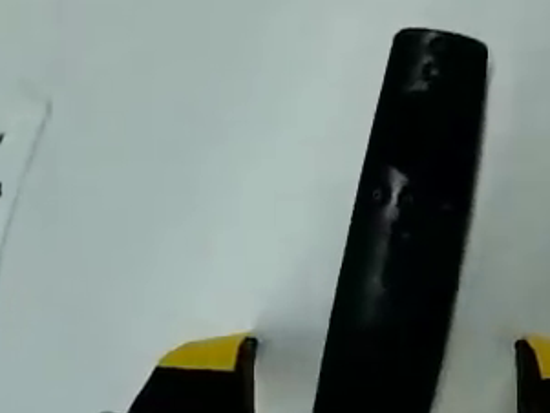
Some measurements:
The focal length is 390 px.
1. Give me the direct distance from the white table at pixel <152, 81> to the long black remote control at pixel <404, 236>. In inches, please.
Roughly 5.3in.
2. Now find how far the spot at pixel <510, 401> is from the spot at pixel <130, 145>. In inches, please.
Around 7.5in, point to point.
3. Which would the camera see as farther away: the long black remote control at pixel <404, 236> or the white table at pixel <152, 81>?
The white table lies farther out.
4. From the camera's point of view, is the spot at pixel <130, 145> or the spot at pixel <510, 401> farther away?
It's the spot at pixel <130, 145>.
